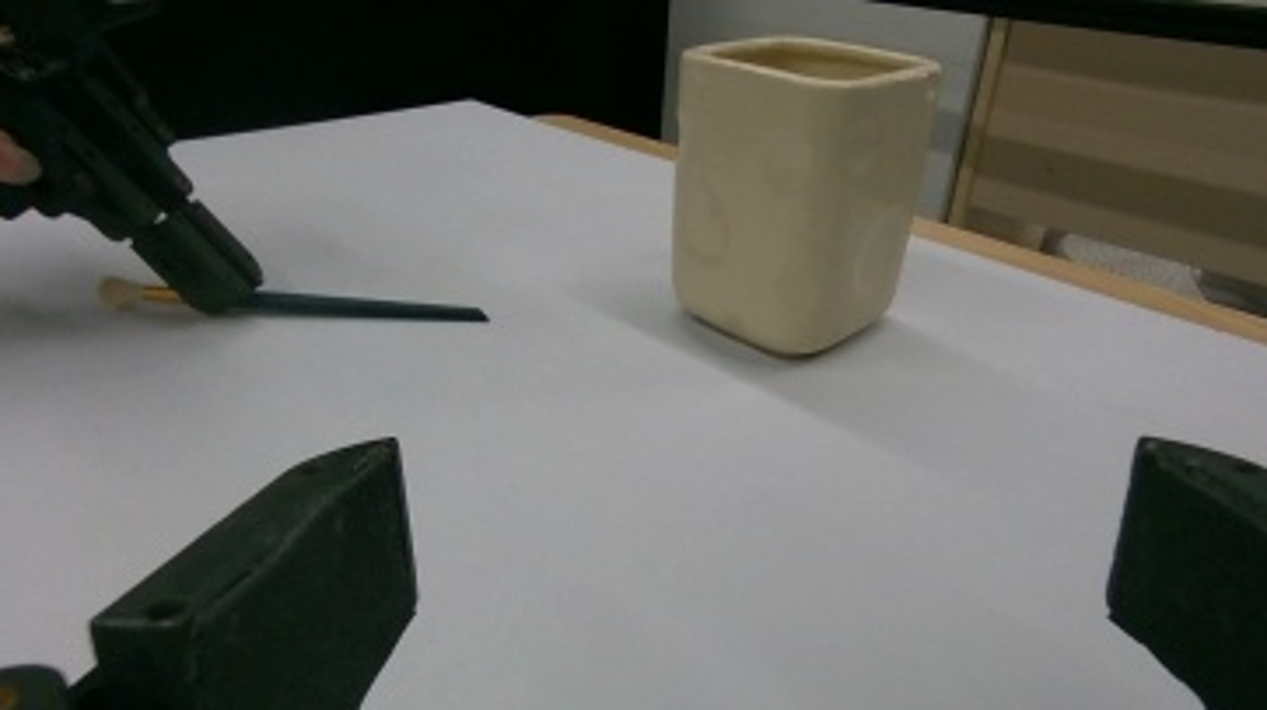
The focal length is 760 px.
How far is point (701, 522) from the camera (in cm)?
22.5
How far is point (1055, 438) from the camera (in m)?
0.272
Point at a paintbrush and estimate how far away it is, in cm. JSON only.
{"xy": [120, 292], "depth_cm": 31.8}
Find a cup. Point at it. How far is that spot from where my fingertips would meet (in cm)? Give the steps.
Where the fingertips would meet: pixel (755, 463), depth ~ 11.2 cm
Cup: pixel (803, 110), depth ~ 25.2 cm
Ahead = object depth - fingertip depth = 25.2 - 11.2 = 14.0 cm
Right of the fingertips ~ 2.7 cm
Down from the fingertips ~ -10.9 cm
Total distance = sqrt(ahead**2 + right**2 + down**2) = sqrt(14.0**2 + 2.7**2 + (-10.9)**2) = 17.9 cm
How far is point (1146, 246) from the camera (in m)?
1.311
